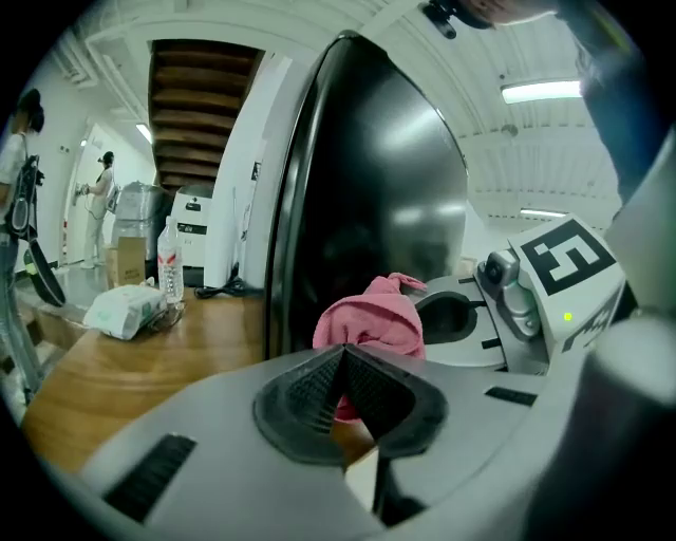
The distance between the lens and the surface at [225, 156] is 834 millimetres.
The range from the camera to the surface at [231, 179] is 993 millimetres.
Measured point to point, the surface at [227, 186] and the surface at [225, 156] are 217 millimetres apart.
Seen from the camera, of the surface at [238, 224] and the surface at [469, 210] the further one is the surface at [469, 210].
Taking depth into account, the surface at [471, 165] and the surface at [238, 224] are 3816 millimetres apart.
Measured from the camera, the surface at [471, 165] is 2196 millimetres away.
